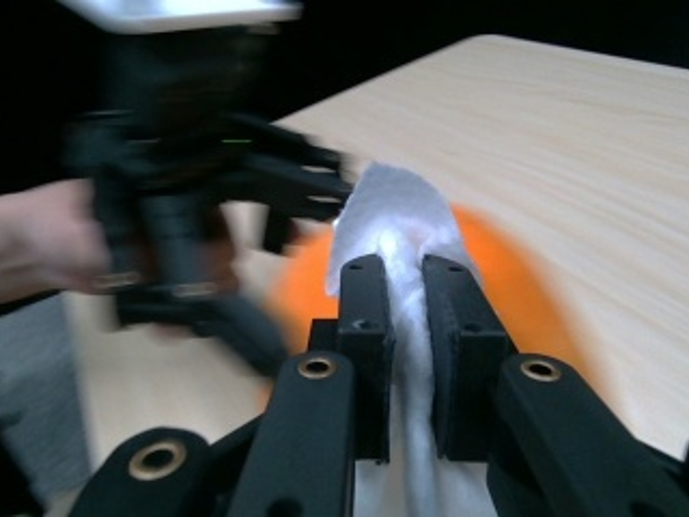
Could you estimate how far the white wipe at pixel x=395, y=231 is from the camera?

12.0cm.

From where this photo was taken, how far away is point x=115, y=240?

15.4cm.

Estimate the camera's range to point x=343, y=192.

19.3cm.

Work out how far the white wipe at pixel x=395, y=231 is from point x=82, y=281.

18.6cm.

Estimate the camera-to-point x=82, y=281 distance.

23.6cm.

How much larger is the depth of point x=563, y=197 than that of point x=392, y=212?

21.6cm.

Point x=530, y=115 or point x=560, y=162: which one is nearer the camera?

Point x=560, y=162.

